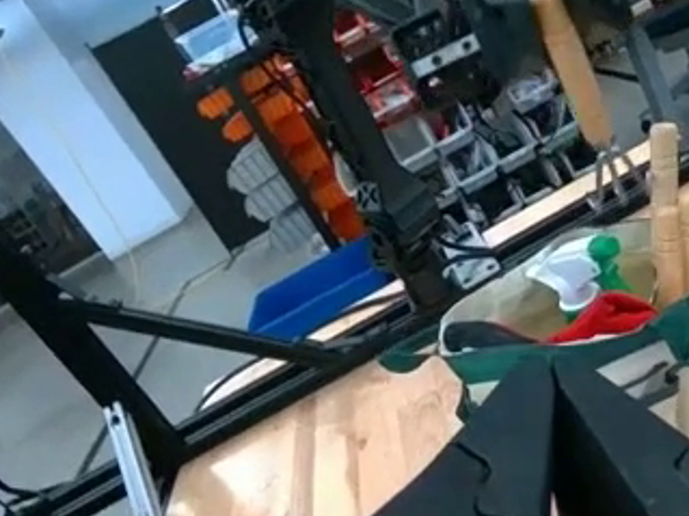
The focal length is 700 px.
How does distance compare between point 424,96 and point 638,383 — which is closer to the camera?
point 638,383

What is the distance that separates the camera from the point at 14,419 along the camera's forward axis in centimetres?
452.4

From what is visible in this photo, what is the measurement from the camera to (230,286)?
466.0 centimetres

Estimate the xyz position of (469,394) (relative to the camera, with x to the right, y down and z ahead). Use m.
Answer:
(0.081, 0.087, 0.438)

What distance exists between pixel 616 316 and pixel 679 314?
37 mm

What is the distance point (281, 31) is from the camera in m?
0.659

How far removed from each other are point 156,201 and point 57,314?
5212 millimetres

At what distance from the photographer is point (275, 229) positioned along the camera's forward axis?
10.126 feet

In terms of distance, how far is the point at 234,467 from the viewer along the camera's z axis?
78.6cm

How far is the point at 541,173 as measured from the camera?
2.413 meters

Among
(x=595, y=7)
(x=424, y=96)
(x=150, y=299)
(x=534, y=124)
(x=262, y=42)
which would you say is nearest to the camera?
(x=595, y=7)

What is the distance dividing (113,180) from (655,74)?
4.406 metres

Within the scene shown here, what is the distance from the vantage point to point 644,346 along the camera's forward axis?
1.141 feet

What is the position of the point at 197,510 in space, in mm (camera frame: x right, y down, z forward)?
(-146, 259, 749)

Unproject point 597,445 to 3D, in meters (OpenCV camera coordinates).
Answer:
(0.027, 0.020, 0.070)

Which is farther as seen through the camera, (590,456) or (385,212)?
(385,212)

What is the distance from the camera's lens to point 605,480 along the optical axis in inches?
2.59

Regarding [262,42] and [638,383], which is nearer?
[638,383]

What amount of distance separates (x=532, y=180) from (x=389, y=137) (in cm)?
53.0

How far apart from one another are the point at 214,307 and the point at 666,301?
13.739ft

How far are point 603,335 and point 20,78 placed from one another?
5.927 meters

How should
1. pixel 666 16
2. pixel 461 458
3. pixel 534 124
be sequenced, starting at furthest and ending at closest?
pixel 666 16
pixel 534 124
pixel 461 458

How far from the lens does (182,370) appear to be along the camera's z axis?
3.743 m
